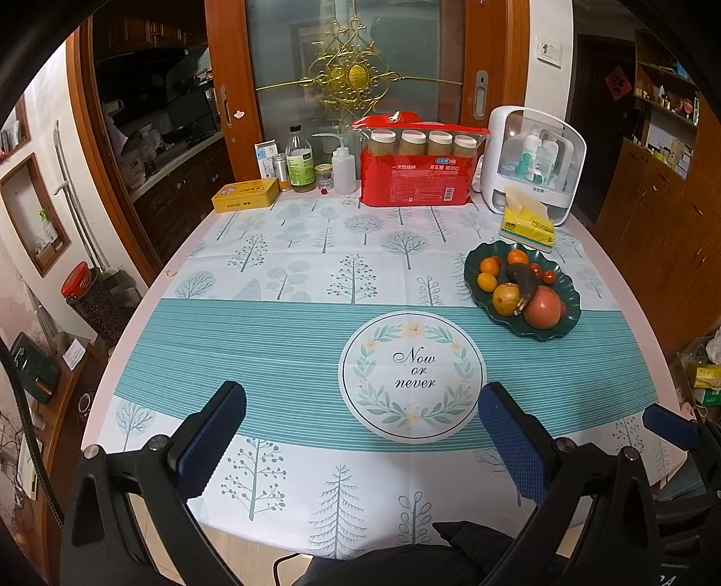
So how far away from us is the table at pixel (289, 325) in this picture? A rough figure will do.
Answer: 42cm
Please tell me the depth of the tissue box at pixel (527, 224) as seen from the camera. A rough figure will do.
Answer: 52cm
Give the depth of the yellow tin at pixel (246, 194) relative to the camera. A rough figure will do.
Answer: 67cm
